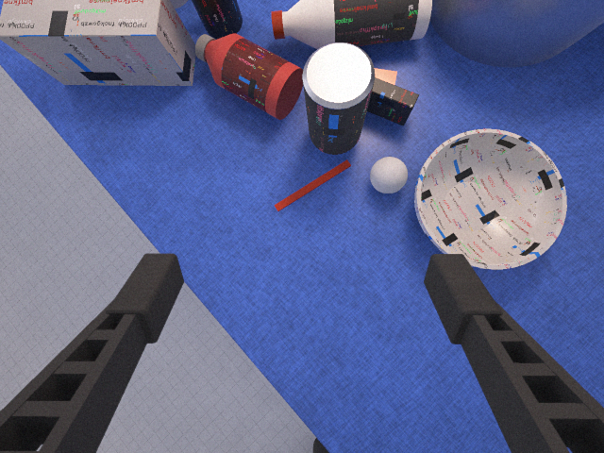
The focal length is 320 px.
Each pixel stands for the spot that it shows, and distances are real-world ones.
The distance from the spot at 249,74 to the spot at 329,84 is 0.122 m.
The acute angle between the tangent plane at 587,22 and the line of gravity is 3 degrees.
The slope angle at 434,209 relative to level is 28 degrees.
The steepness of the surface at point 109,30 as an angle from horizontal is 2 degrees.
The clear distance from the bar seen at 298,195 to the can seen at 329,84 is 0.009 m.
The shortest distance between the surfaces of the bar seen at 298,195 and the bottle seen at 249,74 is 0.087 m.
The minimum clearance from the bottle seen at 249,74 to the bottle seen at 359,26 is 0.023 m.
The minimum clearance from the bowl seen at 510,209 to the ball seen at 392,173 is 0.012 m.
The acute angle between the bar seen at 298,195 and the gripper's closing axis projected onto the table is 32 degrees.
